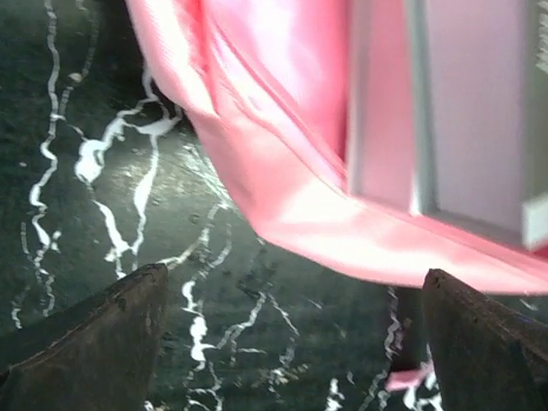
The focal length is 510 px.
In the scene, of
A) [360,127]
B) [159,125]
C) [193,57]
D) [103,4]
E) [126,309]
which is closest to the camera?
[126,309]

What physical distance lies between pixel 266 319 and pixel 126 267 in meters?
0.09

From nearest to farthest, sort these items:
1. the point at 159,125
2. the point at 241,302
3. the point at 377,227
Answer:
the point at 377,227, the point at 159,125, the point at 241,302

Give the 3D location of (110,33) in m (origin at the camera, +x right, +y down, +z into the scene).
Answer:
(-0.071, -0.075, 0.228)

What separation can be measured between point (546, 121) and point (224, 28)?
9.2 cm

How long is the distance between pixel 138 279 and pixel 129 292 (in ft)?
0.04

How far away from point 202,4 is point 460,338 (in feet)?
0.37

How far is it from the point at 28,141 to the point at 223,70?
124 millimetres

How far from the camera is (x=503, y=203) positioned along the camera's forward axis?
0.14m

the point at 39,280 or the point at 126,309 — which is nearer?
the point at 126,309

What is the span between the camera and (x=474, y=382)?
0.347 feet

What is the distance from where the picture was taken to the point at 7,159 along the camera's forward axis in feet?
0.76

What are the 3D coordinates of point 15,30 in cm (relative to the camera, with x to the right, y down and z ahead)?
(-10.6, -7.3, 21.7)

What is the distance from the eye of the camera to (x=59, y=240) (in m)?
0.25

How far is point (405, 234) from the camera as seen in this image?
20.1 cm

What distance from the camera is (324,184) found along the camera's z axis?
0.602ft

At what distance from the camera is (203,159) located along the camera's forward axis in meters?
0.26

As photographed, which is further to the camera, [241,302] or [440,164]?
[241,302]

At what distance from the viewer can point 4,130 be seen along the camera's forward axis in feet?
0.75

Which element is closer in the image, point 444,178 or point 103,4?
point 444,178

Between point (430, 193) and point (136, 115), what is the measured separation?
5.69 inches

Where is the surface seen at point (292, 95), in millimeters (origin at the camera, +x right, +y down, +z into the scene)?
(6, -36, 168)

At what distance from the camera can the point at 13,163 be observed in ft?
0.77
